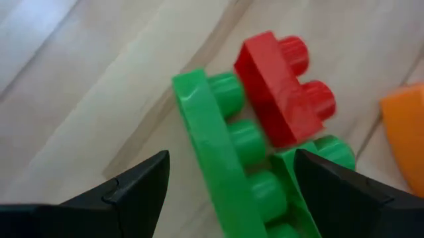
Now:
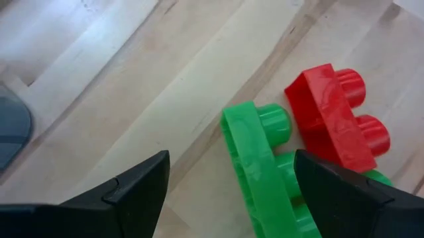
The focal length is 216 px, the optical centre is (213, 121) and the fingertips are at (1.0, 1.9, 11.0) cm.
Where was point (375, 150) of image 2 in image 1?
[322, 114]
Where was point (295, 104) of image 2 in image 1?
[243, 75]
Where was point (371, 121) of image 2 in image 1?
[316, 86]
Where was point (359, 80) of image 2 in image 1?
[301, 47]
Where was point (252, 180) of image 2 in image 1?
[206, 152]
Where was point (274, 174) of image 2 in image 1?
[226, 144]
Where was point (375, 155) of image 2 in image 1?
[323, 118]
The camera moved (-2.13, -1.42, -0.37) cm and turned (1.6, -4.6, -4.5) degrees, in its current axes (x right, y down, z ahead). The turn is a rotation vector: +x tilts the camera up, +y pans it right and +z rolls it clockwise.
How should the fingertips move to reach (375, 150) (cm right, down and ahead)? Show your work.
Match in image 1: (322, 114)
Lens distortion: small, but the parallax is too slight for a reliable depth
Estimated depth ≈ 11.9 cm
Right of the camera ≈ 9.1 cm
Down from the camera ≈ 1.6 cm
Offset = (right, down, depth) - fingertips = (9.1, 1.6, 11.9) - (1.0, 1.9, 11.0) = (8.1, -0.3, 0.9) cm
If I closed now, would that point be between the fingertips? no
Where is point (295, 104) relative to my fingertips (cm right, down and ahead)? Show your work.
Match in image 1: (243, 75)
Lens distortion: small
Without the rotation = (243, 75) rotated by (-1.6, 4.6, 4.5) degrees = (264, 84)
Parallax in x = 264 - 295 = -31 px
Pixels from centre = 264 - 213 = 51 px
Depth = (focal length * move right - pixels from centre * move ahead) / parallax = (216 * (-2.13) - 51 * (-0.37)) / (-31) = (-460.08 - (-18.87)) / (-31) = -441.21 / (-31) = 14.2 cm
Right of the camera = (x - centre x) * depth / focal length = (295 - 213) * 14.2 / 216 = 5.4 cm
Down from the camera = (y - centre y) * depth / focal length = (104 - 121) * 14.2 / 216 = -1.1 cm
Offset = (right, down, depth) - fingertips = (5.4, -1.1, 14.2) - (1.0, 1.9, 11.0) = (4.4, -3.0, 3.2) cm
If I closed now, would that point be between the fingertips? no
